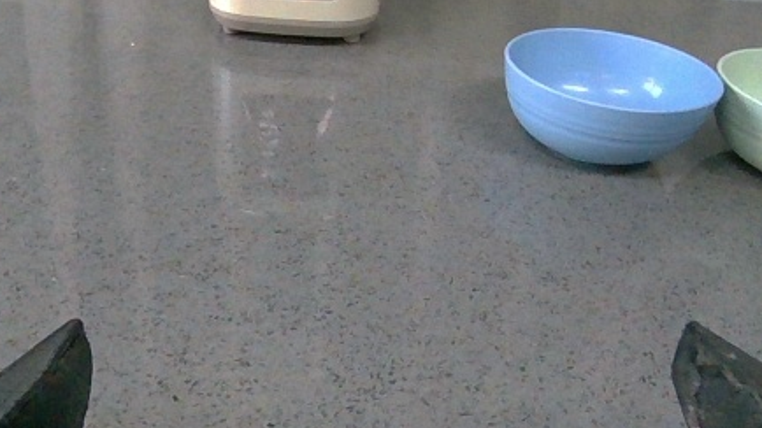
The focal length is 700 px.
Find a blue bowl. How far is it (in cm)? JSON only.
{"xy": [624, 92], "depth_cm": 48.9}
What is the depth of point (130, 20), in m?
0.664
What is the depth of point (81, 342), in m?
0.097
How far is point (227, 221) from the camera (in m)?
0.380
